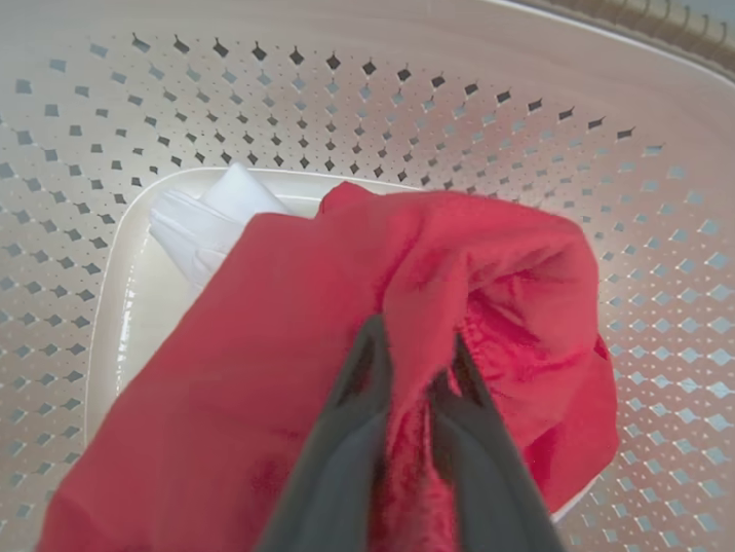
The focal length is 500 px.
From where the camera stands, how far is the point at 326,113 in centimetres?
20.1

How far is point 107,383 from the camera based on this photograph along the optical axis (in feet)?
0.773

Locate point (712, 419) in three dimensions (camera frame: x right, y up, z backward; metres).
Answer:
(0.129, -0.054, -0.173)

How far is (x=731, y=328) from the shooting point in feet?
0.553

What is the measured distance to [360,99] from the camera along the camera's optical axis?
0.188 m

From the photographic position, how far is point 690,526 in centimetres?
17.3

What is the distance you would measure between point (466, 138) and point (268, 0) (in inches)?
3.70

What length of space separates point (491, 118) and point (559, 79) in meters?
0.034

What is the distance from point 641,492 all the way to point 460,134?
6.66 inches

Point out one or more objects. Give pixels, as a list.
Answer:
- clothes (254, 370)

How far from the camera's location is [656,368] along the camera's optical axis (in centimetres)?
20.2

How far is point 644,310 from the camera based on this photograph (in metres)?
0.211

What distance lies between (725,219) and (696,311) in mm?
39

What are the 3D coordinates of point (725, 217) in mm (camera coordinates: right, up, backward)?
(129, 21, -166)

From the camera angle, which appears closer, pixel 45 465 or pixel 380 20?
pixel 380 20

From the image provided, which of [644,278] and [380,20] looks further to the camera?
[644,278]

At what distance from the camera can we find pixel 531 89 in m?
0.167
